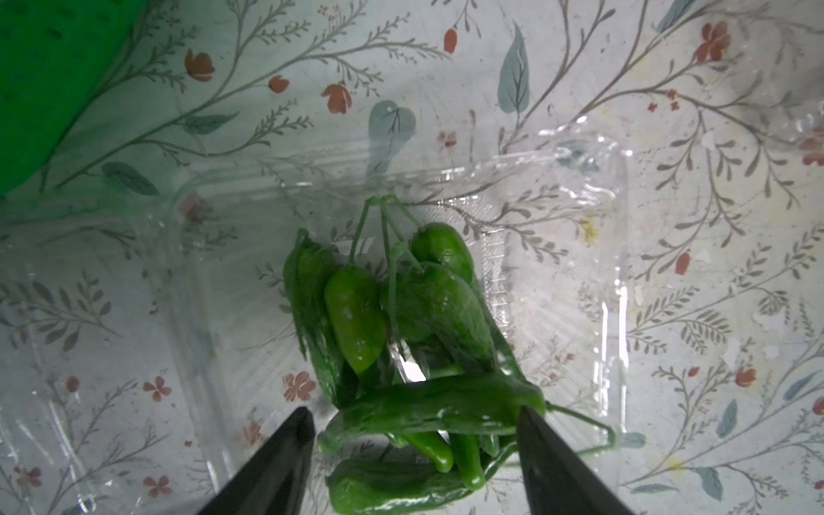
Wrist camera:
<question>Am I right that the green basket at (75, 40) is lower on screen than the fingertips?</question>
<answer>no</answer>
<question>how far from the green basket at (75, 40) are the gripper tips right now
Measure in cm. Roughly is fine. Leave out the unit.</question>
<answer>18</answer>
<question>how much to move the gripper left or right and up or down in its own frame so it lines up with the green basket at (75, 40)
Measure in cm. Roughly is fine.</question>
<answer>left 13 and up 11</answer>
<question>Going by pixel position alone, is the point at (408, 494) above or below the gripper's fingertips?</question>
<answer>below</answer>
